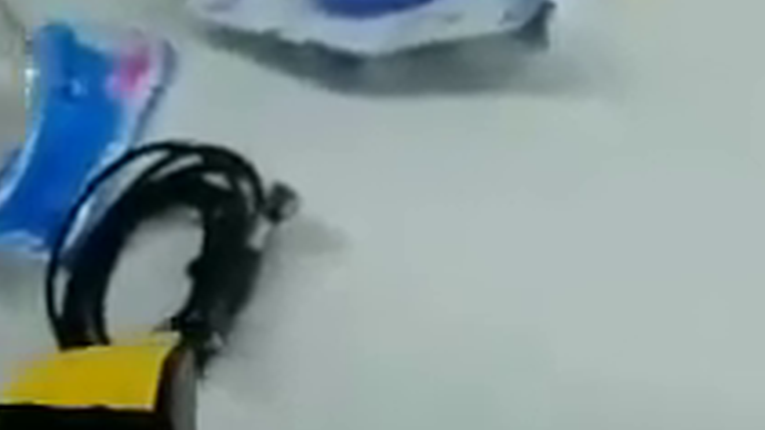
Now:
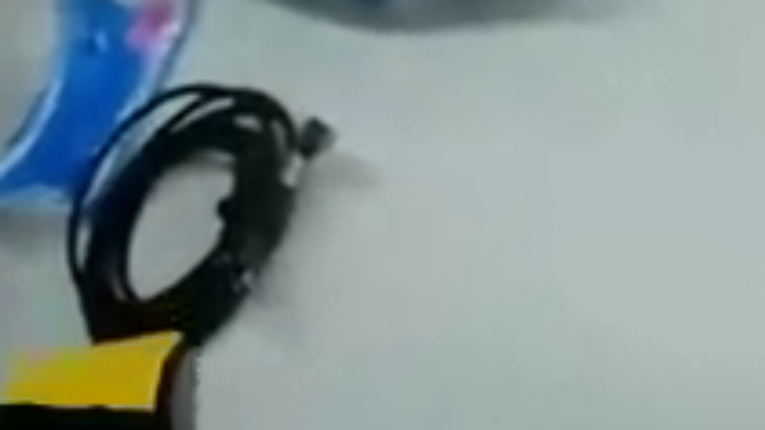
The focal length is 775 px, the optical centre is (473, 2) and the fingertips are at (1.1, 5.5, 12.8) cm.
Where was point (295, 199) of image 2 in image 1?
[261, 264]
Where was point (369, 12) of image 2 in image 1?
[340, 76]
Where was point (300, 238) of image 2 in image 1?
[269, 301]
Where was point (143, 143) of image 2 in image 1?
[119, 195]
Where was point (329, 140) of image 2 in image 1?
[294, 206]
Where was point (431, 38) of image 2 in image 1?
[402, 103]
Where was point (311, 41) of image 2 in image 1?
[283, 102]
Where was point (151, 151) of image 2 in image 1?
[126, 203]
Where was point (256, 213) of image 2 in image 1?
[223, 275]
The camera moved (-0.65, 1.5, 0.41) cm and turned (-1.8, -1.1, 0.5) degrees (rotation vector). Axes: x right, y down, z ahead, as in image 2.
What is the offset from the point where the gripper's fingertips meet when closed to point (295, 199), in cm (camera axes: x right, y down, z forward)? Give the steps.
In image 1: (261, 264)
Lens distortion: too large to triangulate
Estimated depth: about 24.2 cm
Right of the camera: about -5.8 cm
Down from the camera: about 6.4 cm
From the fingertips = (right, down, depth) - fingertips = (-5.8, 6.4, 24.2) - (1.1, 5.5, 12.8) = (-6.9, 0.9, 11.4) cm
Between the fingers? no
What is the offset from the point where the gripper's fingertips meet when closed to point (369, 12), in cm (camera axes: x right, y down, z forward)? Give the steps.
In image 1: (340, 76)
Lens distortion: small
Without the rotation = (340, 76) rotated by (1.8, 1.1, -0.5) degrees = (356, 52)
Disparity in y = 52 - 12 = 40 px
Pixels from centre = 52 - 2 = 50 px
Depth = (focal length * move down - pixels from centre * move ahead) / disparity = (775 * 1.5 - 50 * 0.41) / 40 = (1162.5 - 20.5) / 40 = 1142 / 40 = 28.6 cm
Right of the camera = (x - centre x) * depth / focal length = (369 - 473) * 28.6 / 775 = -3.8 cm
Down from the camera = (y - centre y) * depth / focal length = (12 - 2) * 28.6 / 775 = 0.4 cm
From the fingertips = (right, down, depth) - fingertips = (-3.8, 0.4, 28.6) - (1.1, 5.5, 12.8) = (-4.9, -5.1, 15.8) cm
Between the fingers? no
